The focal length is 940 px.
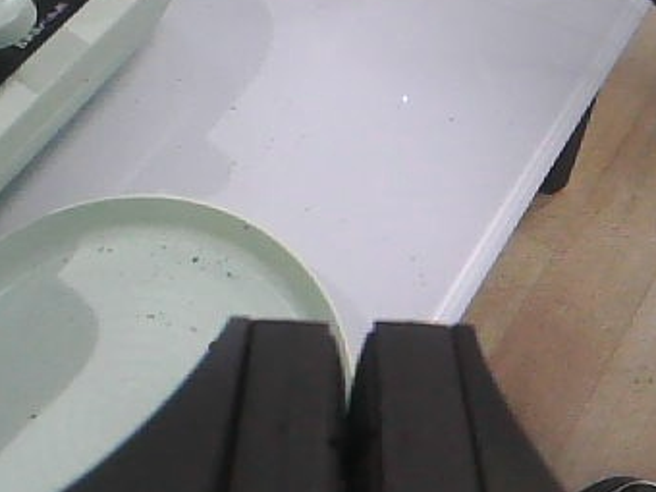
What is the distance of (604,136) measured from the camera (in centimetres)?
137.1

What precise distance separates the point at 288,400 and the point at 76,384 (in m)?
0.32

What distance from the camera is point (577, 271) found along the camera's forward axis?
1.28 metres

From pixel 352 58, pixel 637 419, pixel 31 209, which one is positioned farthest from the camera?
pixel 637 419

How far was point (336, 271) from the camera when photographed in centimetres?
42.4

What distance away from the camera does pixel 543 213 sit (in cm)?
131.9

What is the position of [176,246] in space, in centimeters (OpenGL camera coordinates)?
(-6.7, 0.0, -42.4)

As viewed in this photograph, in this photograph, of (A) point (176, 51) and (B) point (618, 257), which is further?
(B) point (618, 257)

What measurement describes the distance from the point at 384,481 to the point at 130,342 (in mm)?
334

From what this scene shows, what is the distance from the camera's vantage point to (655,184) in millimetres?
1340

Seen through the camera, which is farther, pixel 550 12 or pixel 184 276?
pixel 550 12

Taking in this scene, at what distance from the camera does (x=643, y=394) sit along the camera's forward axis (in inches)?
47.88

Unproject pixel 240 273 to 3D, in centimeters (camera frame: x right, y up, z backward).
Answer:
(-3.9, -1.2, -41.8)

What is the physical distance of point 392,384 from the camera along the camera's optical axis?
98 mm

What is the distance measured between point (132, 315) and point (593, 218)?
40.03 inches

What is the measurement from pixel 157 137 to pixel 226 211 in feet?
0.22

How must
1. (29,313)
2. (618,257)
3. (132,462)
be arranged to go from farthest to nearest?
(618,257), (29,313), (132,462)

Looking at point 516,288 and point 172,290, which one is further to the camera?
point 516,288

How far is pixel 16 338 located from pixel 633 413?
0.97 meters

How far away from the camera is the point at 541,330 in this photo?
124.8cm

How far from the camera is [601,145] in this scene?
4.480ft

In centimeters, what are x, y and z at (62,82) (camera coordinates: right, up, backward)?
(-11.2, 7.0, -40.0)

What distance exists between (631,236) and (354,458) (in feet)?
4.21
